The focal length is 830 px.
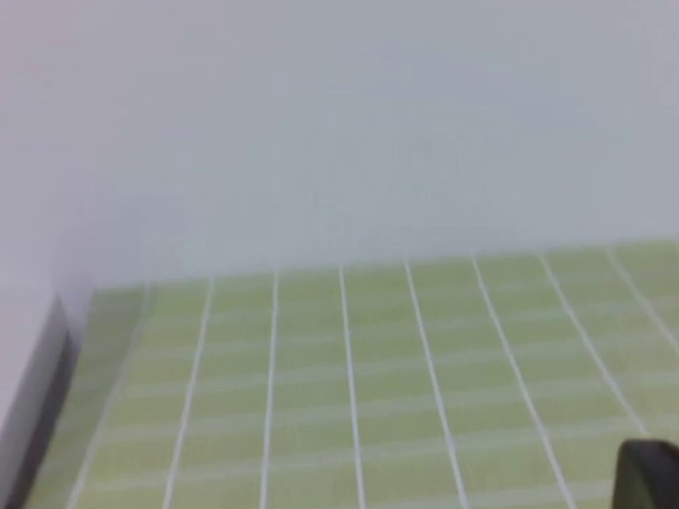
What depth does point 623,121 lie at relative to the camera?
0.56 m

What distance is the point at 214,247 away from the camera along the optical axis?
0.59 metres

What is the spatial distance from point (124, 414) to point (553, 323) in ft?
0.86

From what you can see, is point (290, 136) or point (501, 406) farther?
point (290, 136)

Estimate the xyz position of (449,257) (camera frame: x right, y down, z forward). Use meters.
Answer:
(0.080, 0.002, 0.598)

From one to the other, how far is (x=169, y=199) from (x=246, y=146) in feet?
0.21

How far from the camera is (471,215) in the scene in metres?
0.58

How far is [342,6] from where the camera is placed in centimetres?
51.6

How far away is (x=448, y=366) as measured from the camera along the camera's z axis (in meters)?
0.48

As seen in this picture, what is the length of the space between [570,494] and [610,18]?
12.07 inches

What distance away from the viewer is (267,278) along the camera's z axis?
23.42 inches

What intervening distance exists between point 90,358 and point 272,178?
166 millimetres

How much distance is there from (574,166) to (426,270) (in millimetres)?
124

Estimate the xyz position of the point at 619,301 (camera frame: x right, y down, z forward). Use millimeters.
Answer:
(180, 30, 527)

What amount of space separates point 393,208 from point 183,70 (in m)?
0.17

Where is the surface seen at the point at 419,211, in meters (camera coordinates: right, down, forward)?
(0.056, -0.030, 0.582)

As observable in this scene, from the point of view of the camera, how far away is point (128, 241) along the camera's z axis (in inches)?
22.86

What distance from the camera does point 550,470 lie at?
15.59 inches

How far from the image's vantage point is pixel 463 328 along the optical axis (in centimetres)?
51.6

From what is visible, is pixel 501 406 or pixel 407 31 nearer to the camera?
pixel 501 406
